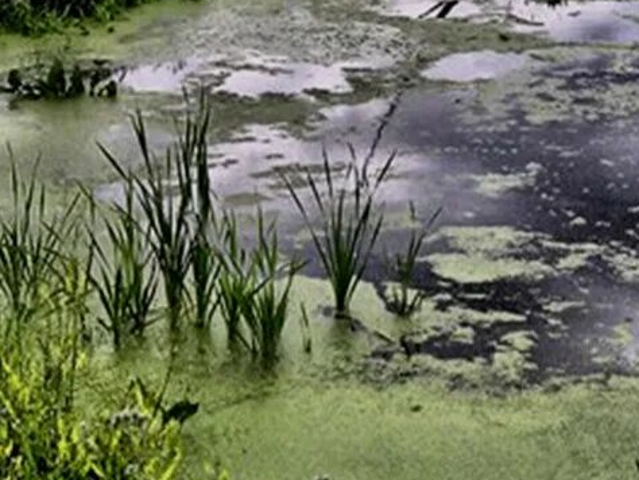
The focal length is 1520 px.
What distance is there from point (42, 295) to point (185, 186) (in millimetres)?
561

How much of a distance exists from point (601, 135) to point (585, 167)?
1.58 feet

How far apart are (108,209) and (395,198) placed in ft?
3.70

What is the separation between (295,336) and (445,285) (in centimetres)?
62

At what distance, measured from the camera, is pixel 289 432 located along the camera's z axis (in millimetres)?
4254

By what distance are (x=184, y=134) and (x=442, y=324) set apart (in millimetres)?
2123

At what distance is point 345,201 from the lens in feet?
20.4

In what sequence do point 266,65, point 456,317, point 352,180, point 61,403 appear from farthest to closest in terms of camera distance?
1. point 266,65
2. point 352,180
3. point 456,317
4. point 61,403

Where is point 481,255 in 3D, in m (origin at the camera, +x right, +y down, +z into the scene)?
(0.57, 0.05, 5.41)

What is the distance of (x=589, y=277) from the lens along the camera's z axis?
5242 millimetres

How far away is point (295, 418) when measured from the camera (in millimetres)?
4326

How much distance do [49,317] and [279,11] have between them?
4.93 metres

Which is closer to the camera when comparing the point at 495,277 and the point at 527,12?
the point at 495,277

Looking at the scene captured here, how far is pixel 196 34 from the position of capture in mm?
8459

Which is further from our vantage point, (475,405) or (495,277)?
(495,277)

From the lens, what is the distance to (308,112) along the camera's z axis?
712cm

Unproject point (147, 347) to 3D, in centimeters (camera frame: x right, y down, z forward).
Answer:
(-54, 33, 472)

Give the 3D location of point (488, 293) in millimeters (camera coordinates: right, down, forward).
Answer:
(555, 175, 5106)

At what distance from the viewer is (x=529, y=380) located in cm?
451

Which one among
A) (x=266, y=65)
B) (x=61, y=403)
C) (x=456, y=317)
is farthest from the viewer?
(x=266, y=65)

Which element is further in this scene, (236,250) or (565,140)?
(565,140)

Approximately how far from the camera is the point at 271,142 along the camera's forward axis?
671 cm

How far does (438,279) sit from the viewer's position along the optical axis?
5223 mm
